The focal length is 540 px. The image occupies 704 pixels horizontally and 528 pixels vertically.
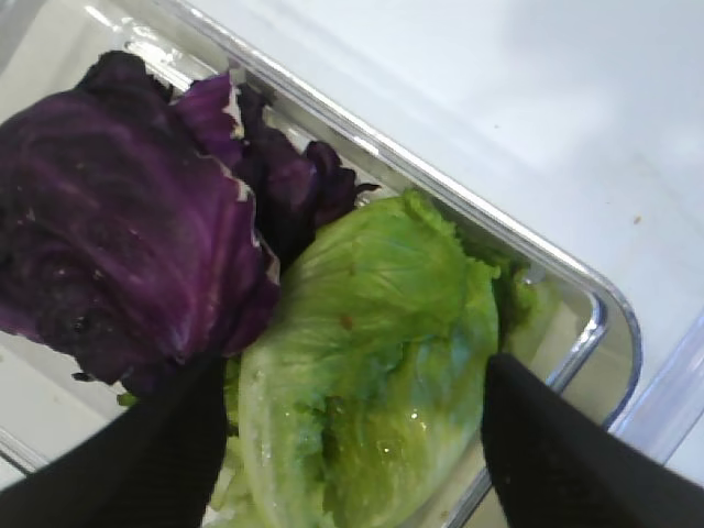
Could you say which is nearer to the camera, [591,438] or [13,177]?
[591,438]

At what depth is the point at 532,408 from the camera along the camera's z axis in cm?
9.2

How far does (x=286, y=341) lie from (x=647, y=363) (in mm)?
127

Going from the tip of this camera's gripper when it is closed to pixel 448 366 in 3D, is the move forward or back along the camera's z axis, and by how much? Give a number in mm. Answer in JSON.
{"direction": "forward", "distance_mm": 33}

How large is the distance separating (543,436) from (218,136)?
119 mm

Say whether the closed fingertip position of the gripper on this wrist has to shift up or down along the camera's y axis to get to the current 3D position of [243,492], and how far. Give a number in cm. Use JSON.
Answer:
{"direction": "down", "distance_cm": 4.6}

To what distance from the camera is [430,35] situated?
7.53 inches

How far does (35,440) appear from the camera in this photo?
208mm

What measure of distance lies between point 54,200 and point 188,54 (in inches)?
2.95

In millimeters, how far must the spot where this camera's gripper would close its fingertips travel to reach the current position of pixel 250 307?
49

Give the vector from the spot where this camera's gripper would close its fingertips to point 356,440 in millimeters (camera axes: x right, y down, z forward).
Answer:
(1, 26, 46)

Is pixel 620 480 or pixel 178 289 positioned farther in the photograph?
pixel 178 289

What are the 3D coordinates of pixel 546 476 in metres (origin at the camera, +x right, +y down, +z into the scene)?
(0.030, 0.036, 0.085)

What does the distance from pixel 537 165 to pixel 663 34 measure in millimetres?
61

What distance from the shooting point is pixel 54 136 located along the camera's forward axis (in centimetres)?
15.5

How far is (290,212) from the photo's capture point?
6.44 inches

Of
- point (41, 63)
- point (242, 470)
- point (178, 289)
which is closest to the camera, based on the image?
point (178, 289)

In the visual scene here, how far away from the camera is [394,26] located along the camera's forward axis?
0.19 meters

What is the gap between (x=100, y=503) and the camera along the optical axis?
66 mm

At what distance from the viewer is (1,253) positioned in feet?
0.58

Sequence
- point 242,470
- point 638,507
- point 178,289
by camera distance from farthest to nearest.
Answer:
point 242,470, point 178,289, point 638,507

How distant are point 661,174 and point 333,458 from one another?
0.15m

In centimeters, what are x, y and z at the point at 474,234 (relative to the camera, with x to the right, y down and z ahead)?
(3.4, -0.4, 15.2)

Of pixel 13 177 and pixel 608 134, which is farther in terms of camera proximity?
pixel 608 134

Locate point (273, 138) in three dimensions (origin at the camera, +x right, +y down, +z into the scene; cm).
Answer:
(-2.5, -3.4, 16.6)

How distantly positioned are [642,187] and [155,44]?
0.18 m

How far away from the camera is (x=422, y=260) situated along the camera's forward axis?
0.15 metres
